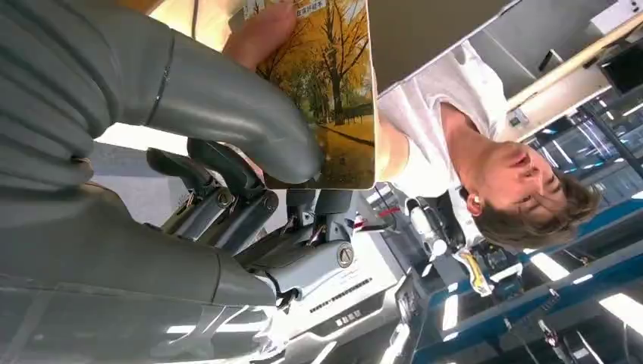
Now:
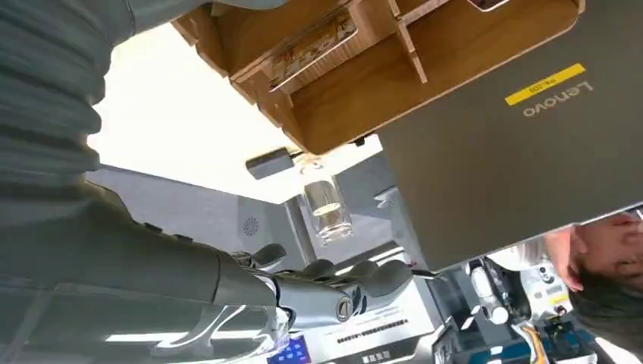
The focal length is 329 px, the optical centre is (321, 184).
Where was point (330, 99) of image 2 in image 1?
out of view
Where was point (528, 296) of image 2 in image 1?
[461, 225]
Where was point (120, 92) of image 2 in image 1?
out of view
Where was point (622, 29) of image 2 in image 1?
out of view
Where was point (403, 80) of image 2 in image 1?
out of view
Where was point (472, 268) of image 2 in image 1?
[410, 209]
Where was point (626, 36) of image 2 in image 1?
out of view
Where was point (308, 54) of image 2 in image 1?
out of view
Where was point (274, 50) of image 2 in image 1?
out of view
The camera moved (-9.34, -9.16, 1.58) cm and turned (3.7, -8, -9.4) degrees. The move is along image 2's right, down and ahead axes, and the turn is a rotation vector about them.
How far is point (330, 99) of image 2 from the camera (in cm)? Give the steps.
Match in image 1: out of view, so can't triangulate
Estimated depth ~ 25.6 cm
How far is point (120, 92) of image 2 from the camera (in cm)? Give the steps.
Match in image 1: out of view, so can't triangulate
Estimated depth ~ 31.6 cm
